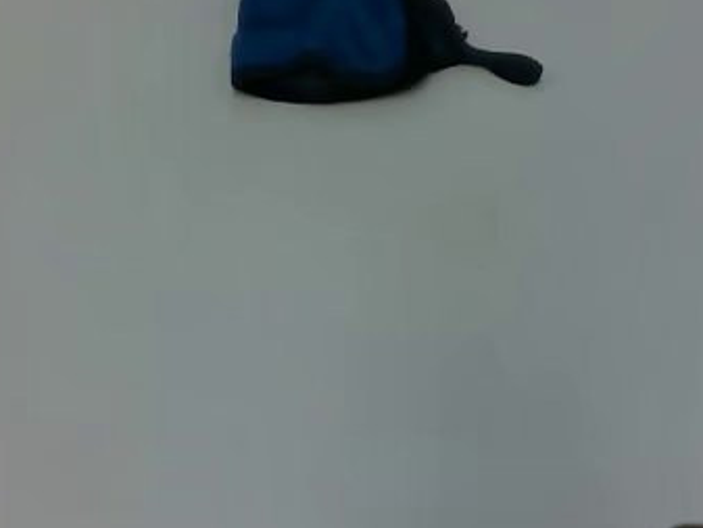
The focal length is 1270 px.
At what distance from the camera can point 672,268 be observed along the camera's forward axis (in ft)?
1.819

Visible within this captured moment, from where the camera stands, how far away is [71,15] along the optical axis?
63.3 cm

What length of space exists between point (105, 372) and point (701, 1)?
0.347 metres

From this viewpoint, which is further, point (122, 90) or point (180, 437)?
point (122, 90)

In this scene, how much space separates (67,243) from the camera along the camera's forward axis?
56.1 centimetres

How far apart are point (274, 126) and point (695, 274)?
203 mm

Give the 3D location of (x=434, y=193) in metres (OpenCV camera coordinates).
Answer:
(0.038, -0.032, 0.576)

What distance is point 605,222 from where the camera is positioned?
0.567 m

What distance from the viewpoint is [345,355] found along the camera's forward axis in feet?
1.742

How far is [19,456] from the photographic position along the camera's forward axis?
50.7 centimetres

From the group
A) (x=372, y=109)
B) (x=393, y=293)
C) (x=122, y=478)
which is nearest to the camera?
(x=122, y=478)

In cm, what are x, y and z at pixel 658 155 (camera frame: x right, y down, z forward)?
(14.1, -5.0, 58.8)

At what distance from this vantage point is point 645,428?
513mm

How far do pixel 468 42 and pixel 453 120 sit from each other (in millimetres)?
49

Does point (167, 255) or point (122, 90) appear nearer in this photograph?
point (167, 255)

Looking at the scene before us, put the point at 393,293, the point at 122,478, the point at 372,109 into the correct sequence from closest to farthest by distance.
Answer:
the point at 122,478, the point at 393,293, the point at 372,109

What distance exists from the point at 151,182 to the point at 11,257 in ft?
0.232

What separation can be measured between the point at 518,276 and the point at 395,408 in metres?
0.084

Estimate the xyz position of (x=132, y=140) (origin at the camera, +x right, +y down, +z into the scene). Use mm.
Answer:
(-102, -58, 591)

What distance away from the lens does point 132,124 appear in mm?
597

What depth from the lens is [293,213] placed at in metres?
0.569

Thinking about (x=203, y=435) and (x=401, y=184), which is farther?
(x=401, y=184)

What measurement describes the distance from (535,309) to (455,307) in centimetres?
3.4
